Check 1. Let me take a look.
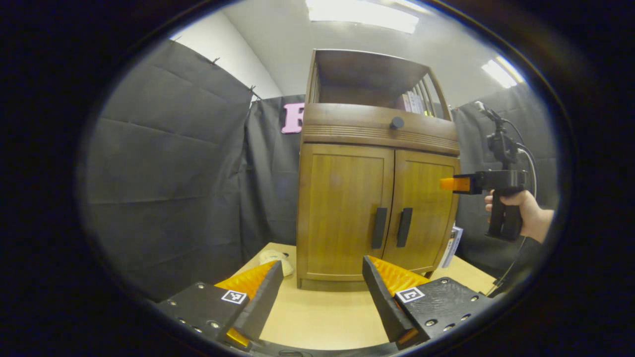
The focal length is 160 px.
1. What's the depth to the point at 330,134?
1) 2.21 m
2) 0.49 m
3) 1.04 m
2)
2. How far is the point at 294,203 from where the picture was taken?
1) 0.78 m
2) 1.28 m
2)
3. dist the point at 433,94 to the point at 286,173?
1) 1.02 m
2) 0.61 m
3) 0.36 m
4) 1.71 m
4)
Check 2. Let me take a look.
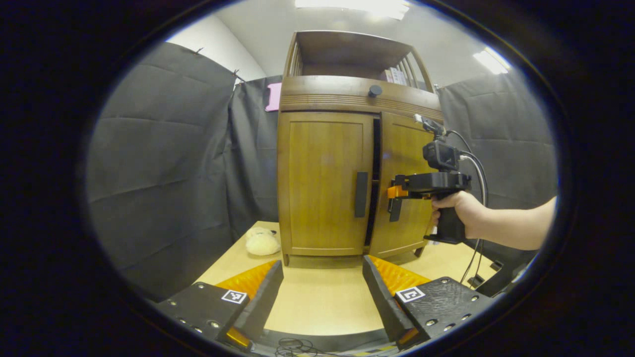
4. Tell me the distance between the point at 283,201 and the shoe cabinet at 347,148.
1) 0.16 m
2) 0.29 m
2)
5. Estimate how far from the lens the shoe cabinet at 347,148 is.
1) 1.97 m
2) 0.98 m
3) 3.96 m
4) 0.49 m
4)
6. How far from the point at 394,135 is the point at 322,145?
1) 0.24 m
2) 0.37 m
1)
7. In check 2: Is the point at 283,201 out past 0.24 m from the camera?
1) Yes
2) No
1)
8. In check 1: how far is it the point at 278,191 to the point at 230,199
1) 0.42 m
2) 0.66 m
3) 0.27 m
1)
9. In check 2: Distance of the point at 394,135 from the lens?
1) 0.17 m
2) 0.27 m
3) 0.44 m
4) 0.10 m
3)
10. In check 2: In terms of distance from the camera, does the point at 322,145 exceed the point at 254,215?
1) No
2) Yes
1)
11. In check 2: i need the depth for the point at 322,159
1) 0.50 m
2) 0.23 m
1)
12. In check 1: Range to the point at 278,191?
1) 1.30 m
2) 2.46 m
1)
